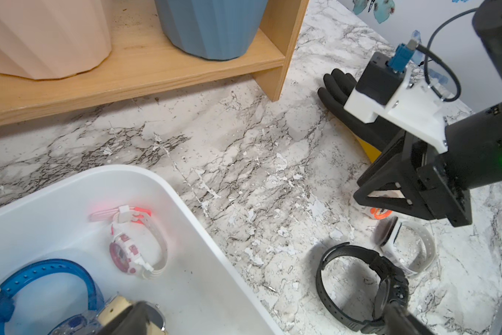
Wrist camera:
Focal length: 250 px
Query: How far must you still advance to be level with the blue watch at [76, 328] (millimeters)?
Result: Approximately 43 mm.
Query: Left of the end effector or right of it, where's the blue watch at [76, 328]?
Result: Going by the photo, left.
